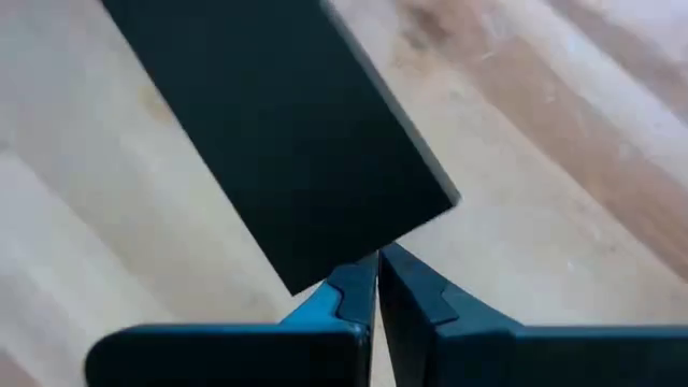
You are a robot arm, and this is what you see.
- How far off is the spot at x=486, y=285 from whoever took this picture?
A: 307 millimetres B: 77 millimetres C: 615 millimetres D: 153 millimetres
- D
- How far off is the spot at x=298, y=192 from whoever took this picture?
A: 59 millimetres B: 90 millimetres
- B
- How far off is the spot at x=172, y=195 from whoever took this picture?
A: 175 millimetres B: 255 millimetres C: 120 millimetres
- A
